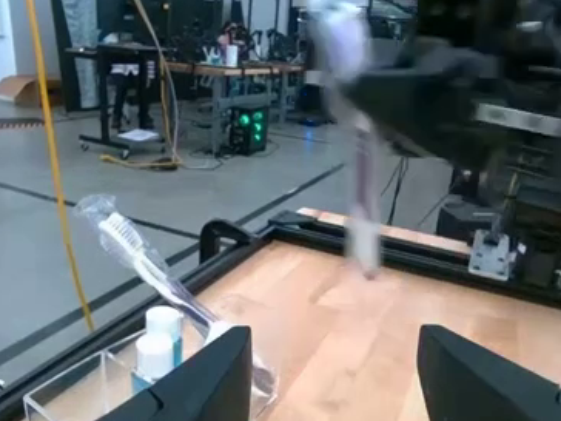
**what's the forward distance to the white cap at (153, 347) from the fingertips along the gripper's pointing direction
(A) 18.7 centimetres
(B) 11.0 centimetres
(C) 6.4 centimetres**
A

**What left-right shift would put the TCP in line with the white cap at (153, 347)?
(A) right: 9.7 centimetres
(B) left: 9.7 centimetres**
B

